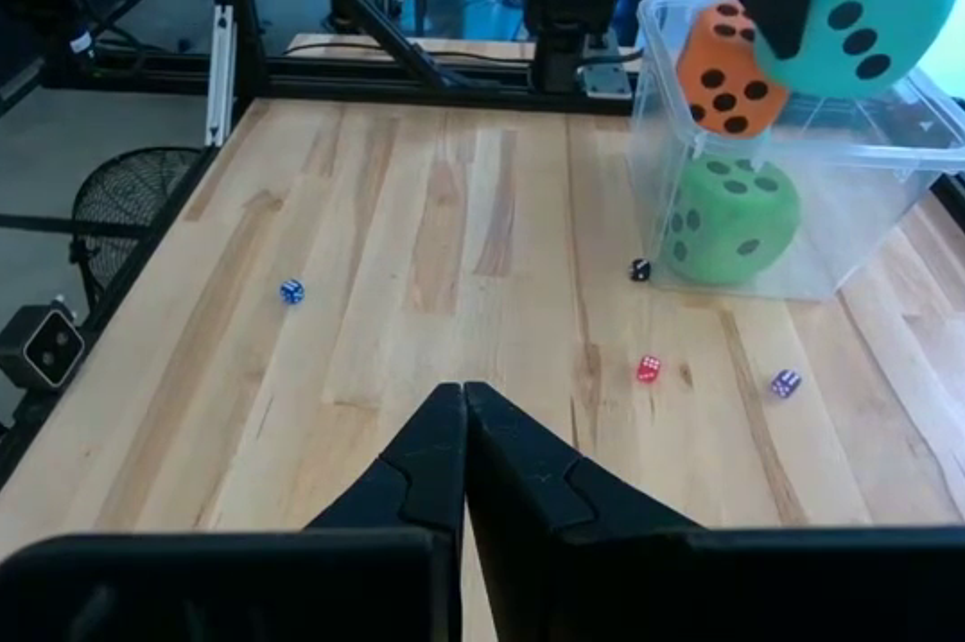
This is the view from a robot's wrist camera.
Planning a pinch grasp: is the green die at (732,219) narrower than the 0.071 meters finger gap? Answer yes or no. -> no
